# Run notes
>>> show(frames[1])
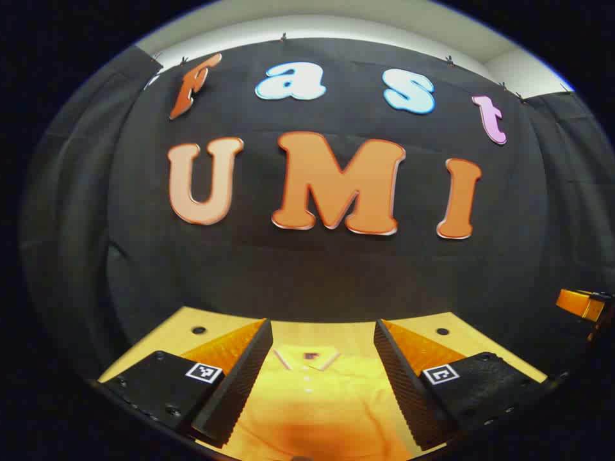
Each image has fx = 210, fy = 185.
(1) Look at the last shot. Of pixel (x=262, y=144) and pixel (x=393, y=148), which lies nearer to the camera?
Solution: Pixel (x=393, y=148), it seems.
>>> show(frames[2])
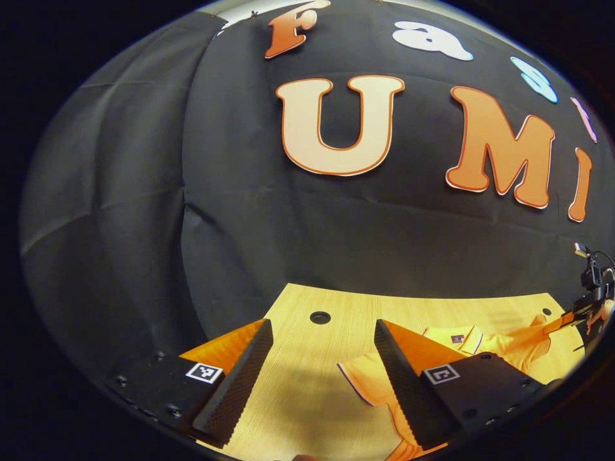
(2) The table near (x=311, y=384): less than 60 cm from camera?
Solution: Yep
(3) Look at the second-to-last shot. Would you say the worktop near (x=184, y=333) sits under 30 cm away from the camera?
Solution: Nope
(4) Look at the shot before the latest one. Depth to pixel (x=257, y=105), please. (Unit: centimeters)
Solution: The depth is 56.3 cm.
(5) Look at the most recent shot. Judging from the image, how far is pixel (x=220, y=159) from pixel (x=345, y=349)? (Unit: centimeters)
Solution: About 64.7 cm apart.
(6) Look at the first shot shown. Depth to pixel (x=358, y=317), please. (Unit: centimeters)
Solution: I'd estimate 58.6 cm.
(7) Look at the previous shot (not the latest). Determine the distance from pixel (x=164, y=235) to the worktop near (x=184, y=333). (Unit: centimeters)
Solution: Roughly 42.2 cm.
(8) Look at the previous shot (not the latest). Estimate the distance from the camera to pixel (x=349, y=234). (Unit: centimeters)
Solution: It's about 55.6 cm away.
